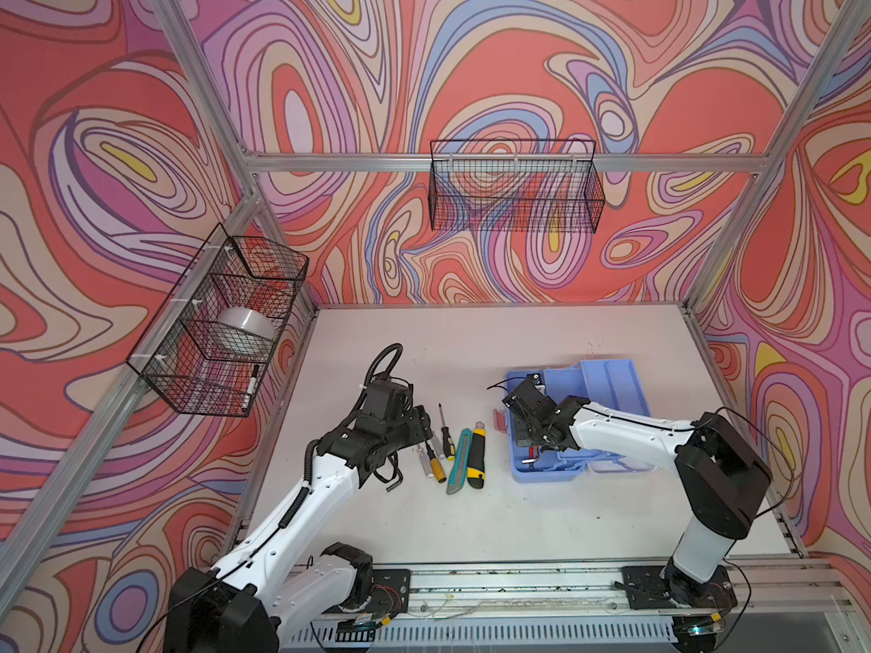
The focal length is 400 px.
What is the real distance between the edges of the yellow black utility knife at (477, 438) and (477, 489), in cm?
11.5
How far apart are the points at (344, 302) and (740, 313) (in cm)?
114.2
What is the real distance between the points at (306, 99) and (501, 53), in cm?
41.4
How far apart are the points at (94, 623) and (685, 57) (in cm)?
138.1
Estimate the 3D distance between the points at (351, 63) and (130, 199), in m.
0.475
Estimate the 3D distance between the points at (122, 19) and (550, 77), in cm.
73.6
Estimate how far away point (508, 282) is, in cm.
123.1
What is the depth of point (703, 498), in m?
0.478
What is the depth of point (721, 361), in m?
1.139
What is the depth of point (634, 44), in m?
0.785
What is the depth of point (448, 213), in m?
1.066
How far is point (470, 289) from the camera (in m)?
1.241
